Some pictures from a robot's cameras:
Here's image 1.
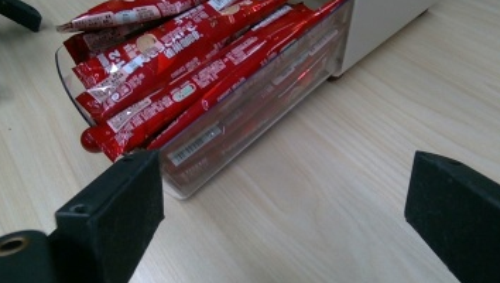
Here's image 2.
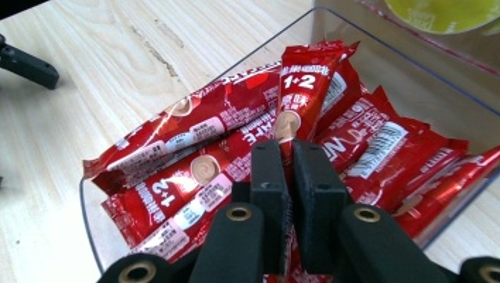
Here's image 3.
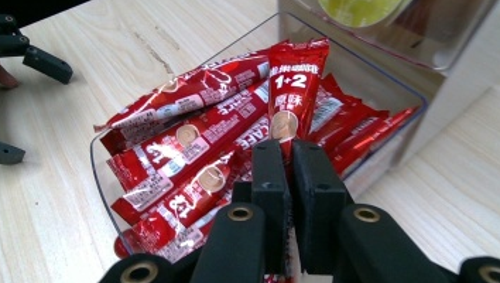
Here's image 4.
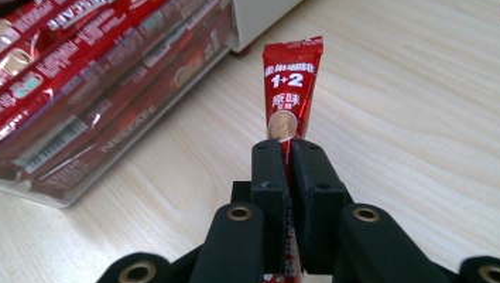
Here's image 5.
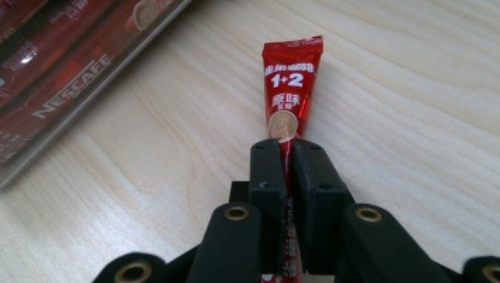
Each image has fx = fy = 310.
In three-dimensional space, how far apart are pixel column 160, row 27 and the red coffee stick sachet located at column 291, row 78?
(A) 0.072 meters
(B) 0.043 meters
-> A
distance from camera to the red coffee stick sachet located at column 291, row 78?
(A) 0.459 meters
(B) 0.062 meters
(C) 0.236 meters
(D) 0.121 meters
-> D
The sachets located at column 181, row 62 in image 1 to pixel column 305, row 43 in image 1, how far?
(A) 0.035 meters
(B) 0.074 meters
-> B
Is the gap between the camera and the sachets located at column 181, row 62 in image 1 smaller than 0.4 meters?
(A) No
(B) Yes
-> B
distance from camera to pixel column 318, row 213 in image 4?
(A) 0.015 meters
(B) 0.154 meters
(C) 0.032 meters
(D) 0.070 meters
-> D
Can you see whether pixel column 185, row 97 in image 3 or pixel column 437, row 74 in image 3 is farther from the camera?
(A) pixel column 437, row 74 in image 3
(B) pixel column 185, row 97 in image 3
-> B
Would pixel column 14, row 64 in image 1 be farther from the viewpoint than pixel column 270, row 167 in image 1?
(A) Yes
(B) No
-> A
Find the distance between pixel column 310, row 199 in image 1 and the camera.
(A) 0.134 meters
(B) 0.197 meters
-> B
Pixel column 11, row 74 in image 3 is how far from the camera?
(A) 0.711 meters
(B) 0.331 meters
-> B
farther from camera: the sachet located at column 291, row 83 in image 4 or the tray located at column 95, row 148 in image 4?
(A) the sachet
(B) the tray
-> B
